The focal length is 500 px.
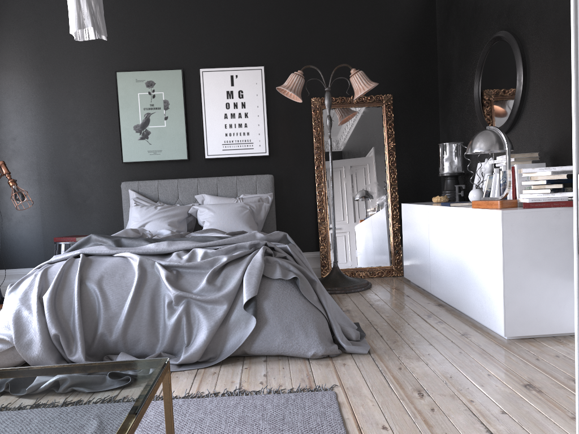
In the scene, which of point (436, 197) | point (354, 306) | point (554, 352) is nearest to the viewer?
point (554, 352)

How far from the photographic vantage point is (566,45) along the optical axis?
354cm

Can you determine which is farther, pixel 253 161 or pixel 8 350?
pixel 253 161

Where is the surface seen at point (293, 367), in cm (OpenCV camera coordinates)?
(3, 86, 307)

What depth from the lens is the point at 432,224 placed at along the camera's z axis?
182 inches

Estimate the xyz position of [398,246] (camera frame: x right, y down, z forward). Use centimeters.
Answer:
(132, 24, 603)

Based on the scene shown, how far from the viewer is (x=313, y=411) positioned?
243 centimetres

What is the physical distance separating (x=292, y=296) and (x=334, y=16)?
159 inches

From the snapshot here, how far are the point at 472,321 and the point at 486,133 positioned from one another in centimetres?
143

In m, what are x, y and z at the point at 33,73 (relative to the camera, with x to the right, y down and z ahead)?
(-3.01, -1.80, 5.88)

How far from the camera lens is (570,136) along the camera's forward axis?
11.7ft

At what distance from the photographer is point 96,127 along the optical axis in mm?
5951

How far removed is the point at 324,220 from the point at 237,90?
1.87 m

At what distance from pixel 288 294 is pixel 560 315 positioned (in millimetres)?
1815

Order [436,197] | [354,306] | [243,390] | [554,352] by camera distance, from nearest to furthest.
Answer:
[243,390] → [554,352] → [354,306] → [436,197]

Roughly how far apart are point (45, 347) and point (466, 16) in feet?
16.1

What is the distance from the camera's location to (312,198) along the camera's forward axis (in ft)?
20.1

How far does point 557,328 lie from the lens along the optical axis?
3.34m

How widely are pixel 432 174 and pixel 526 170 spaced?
2838mm

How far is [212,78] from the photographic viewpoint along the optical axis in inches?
234

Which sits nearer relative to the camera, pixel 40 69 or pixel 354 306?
pixel 354 306

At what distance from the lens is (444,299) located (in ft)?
14.5
